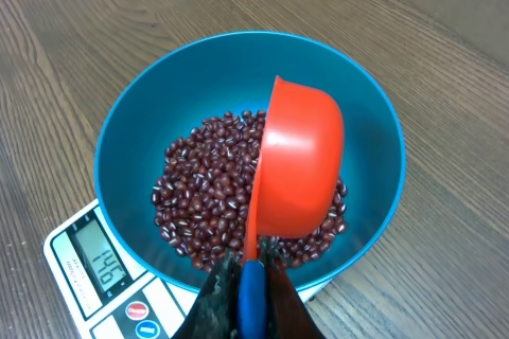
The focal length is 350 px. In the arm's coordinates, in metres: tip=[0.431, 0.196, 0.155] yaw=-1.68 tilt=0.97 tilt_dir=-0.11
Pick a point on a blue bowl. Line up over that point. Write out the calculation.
Blue bowl: pixel (211, 78)
Going straight down, the gripper lands at: (258, 323)
Offset right in the picture: about -0.035 m
Offset up in the picture: about 0.154 m
Picture right, in the arm's axes = (cos(yaw), sin(yaw)) = (cos(-1.68), sin(-1.68)) = (-0.109, -0.994)
Picture up, in the arm's axes = (-sin(yaw), cos(yaw)) = (0.994, -0.109)
Move = offset right * picture right + offset up * picture up = -0.035 * (-0.109, -0.994) + 0.154 * (0.994, -0.109) = (0.157, 0.018) m
Target = tip + move = (0.431, 0.196) + (0.157, 0.018) = (0.588, 0.214) m
Length of the move = sqrt(0.157^2 + 0.018^2) = 0.158 m
Already lined up (within 0.02 m)? 0.158 >= 0.02, so no
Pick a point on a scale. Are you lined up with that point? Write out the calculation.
Scale: pixel (128, 307)
Going straight down, the gripper lands at: (258, 323)
Offset right in the picture: about -0.086 m
Offset up in the picture: about 0.008 m
Picture right, in the arm's axes = (cos(yaw), sin(yaw)) = (cos(-1.68), sin(-1.68)) = (-0.109, -0.994)
Picture up, in the arm's axes = (-sin(yaw), cos(yaw)) = (0.994, -0.109)
Move = offset right * picture right + offset up * picture up = -0.086 * (-0.109, -0.994) + 0.008 * (0.994, -0.109) = (0.017, 0.085) m
Target = tip + move = (0.431, 0.196) + (0.017, 0.085) = (0.448, 0.281) m
Length of the move = sqrt(0.017^2 + 0.085^2) = 0.087 m
Lined up (within 0.02 m)? 0.087 >= 0.02, so no
